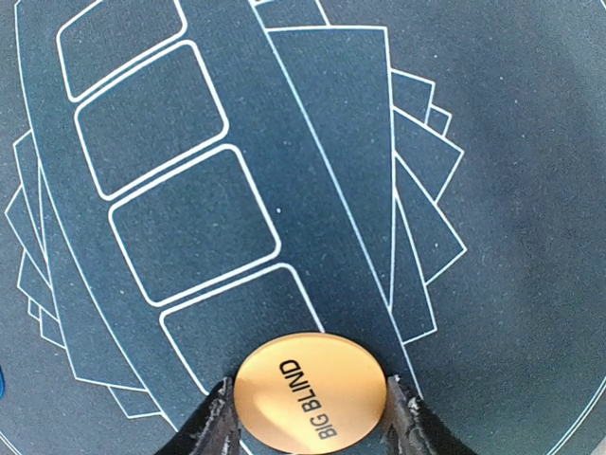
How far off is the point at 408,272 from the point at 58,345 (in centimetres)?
12.9

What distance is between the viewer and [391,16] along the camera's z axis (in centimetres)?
7.9

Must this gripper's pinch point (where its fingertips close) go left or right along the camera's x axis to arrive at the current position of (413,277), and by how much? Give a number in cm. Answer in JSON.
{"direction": "right", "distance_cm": 2.9}

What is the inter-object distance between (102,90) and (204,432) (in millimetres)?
101

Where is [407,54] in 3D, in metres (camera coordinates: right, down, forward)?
(0.029, -0.049, 0.080)

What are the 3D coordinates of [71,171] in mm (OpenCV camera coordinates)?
(-76, -17, 83)

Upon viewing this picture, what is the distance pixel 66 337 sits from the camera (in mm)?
91

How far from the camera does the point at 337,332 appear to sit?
90 mm

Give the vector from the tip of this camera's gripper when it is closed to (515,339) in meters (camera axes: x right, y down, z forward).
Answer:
(0.072, -0.014, 0.000)

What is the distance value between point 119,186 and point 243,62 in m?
0.051

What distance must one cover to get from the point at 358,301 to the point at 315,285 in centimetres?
1.3

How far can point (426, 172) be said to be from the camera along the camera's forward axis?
0.085 metres

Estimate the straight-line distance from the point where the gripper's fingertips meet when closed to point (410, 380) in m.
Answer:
0.032

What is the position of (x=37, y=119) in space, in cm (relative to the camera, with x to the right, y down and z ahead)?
(-9.5, -3.7, 8.1)

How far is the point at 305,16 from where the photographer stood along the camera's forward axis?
0.258 feet

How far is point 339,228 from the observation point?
0.087 meters

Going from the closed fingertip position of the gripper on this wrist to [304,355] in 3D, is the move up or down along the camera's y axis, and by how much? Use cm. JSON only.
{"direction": "up", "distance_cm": 1.7}

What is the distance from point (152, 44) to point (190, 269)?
6.9cm

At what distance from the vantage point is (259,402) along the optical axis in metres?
0.088

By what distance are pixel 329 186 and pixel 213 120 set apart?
0.120 feet

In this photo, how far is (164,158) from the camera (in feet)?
0.274

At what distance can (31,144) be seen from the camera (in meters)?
0.082
